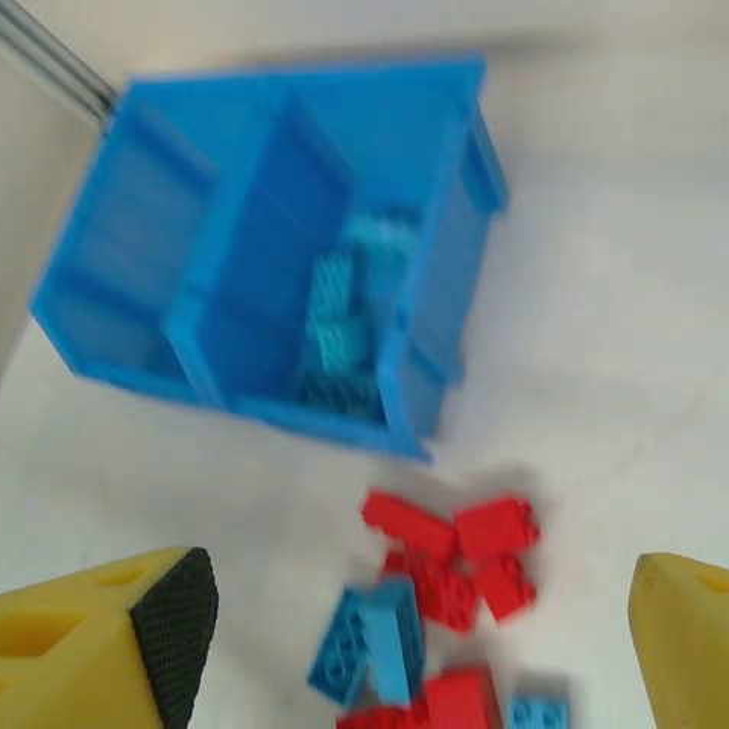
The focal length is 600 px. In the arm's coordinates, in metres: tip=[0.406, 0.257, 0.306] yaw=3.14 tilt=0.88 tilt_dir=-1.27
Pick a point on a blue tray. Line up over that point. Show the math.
Blue tray: pixel (255, 152)
Spot straight below the gripper: (582, 586)
Error right in the image ≈ -0.178 m
Error up in the image ≈ 0.272 m
Image right, in the arm's axes = (cos(yaw), sin(yaw)) = (cos(3.14), sin(3.14)) = (-1.000, 0.002)
Image up, in the arm's axes = (-sin(yaw), cos(yaw)) = (-0.002, -1.000)
Move = error right × image right + error up × image up = -0.178 × (-1.000, 0.002) + 0.272 × (-0.002, -1.000) = (0.177, -0.272) m
New position = tip + move = (0.406, 0.257) + (0.177, -0.272) = (0.583, -0.015) m
Distance to move = √(0.177² + (-0.272)²) = 0.325 m
Lined up to begin with (within 0.02 m)? 0.325 ≥ 0.02, so no
